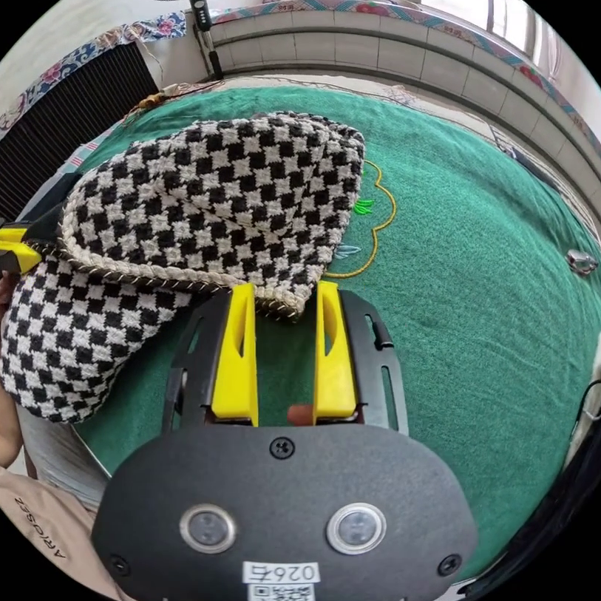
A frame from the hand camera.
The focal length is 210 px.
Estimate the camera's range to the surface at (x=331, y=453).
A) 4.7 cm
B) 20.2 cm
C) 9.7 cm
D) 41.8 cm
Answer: A
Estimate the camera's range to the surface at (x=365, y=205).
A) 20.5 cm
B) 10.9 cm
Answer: A
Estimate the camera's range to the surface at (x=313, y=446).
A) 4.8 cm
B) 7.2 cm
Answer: A
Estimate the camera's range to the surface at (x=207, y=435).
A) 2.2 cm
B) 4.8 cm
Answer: B
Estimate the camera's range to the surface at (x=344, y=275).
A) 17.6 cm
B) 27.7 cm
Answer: A
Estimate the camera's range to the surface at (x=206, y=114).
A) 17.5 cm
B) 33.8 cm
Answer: B
